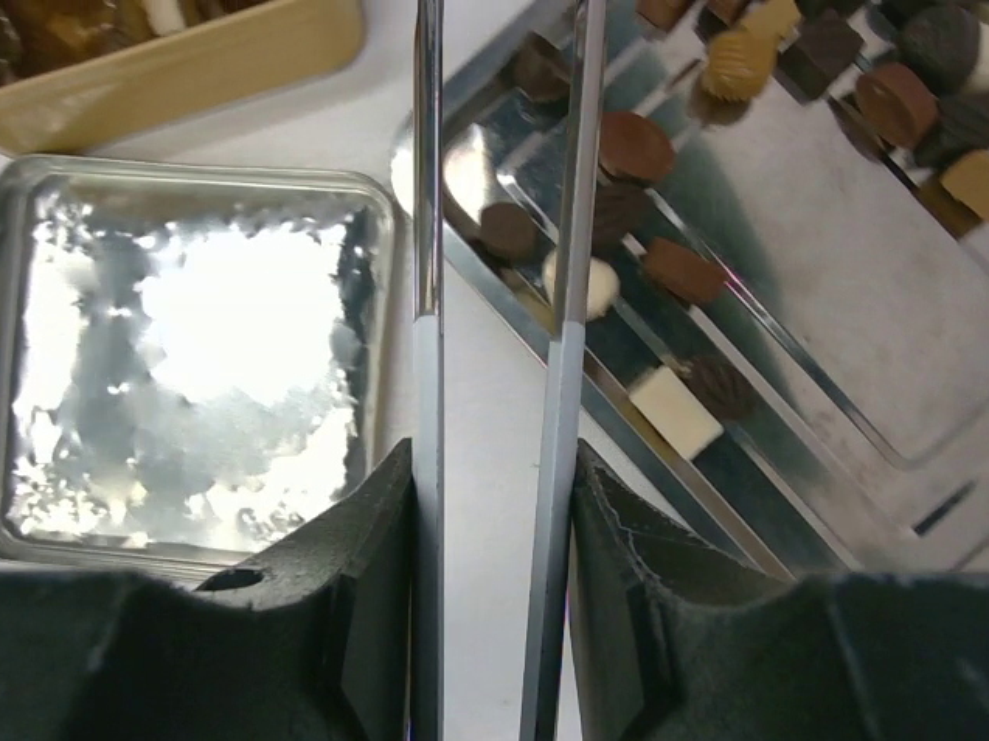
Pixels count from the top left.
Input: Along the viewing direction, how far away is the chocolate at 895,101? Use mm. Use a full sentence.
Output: The chocolate at 895,101 appears at a camera distance of 273 mm.
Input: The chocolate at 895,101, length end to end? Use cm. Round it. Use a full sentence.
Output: From one end to the other, the chocolate at 895,101 is roughly 4 cm.
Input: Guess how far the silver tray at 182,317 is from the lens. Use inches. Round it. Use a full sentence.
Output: Seen from the camera, the silver tray at 182,317 lies at a depth of 12 in.
